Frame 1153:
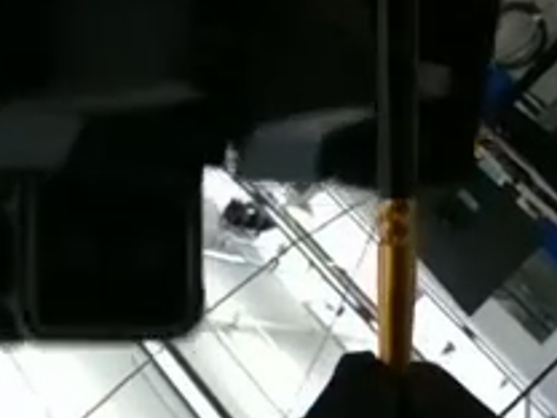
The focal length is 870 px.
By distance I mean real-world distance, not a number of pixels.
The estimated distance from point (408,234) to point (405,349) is 1.4 cm.
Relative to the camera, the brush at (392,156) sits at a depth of 10.2 cm.
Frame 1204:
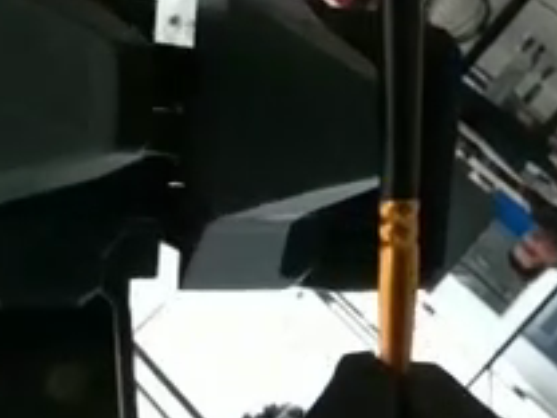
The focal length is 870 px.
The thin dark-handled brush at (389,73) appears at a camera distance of 10.3 cm.
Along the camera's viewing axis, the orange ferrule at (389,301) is 10.2 cm out.
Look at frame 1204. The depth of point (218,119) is 15.8 cm.
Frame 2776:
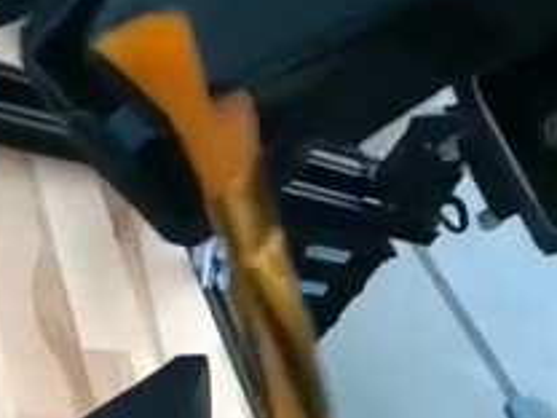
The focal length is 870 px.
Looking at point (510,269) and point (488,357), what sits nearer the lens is point (488,357).
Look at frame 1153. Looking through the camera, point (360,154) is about 21.6 cm away.
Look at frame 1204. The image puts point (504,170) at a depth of 322.0 cm.
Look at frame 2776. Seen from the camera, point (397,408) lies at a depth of 205.2 cm.
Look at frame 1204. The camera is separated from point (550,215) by 319.4 cm.
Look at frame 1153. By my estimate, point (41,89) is 17.6 cm from the camera.
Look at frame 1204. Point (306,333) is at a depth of 387.6 cm.
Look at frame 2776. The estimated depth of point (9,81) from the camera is 60.4 cm.
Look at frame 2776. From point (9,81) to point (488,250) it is 261.4 cm.
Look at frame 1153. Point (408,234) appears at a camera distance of 10.2 cm.
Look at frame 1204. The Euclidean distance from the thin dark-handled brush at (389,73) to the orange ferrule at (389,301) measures 2.7 cm.
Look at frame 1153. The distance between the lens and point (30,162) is 19.8 cm.
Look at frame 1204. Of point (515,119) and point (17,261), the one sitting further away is point (515,119).
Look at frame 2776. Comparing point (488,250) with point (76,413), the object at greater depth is point (488,250).
